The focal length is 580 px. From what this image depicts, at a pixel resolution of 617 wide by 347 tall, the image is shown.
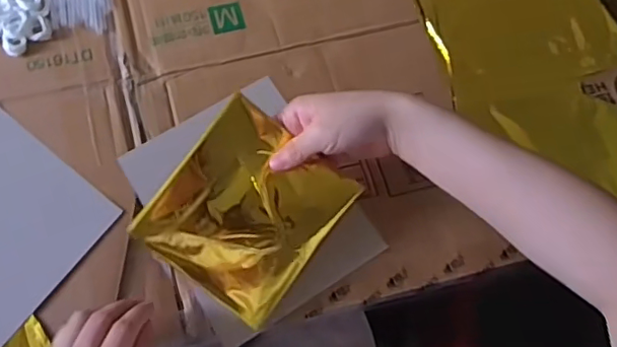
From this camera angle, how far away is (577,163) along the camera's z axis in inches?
23.70

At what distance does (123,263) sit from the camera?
0.487 metres

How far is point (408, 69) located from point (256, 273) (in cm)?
25.4

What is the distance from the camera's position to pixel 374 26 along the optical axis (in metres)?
0.596

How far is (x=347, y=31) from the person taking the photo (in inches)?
23.20

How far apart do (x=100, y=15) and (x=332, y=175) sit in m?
0.282

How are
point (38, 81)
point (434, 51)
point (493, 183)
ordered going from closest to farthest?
point (493, 183), point (38, 81), point (434, 51)

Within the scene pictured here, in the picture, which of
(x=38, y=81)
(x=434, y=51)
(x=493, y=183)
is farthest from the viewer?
(x=434, y=51)

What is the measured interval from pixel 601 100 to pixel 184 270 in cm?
44.4

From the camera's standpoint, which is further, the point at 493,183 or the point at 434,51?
the point at 434,51

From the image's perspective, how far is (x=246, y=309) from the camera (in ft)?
1.563

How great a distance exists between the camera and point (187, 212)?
463 millimetres

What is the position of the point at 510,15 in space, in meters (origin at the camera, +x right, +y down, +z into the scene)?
(0.204, -0.163, 0.622)

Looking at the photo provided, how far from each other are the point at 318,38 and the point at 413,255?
22.6cm

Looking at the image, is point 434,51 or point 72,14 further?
point 434,51

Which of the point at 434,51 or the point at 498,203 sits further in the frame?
the point at 434,51

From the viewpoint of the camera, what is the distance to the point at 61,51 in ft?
1.741

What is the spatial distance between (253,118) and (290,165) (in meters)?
0.049

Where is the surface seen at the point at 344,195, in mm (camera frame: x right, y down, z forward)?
(28, 17, 497)

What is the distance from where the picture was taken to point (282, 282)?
1.595 ft

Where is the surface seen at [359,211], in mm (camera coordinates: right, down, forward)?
(44, 33, 544)

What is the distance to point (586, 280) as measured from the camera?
0.451 m

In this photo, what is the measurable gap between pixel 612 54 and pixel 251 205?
1.374 feet
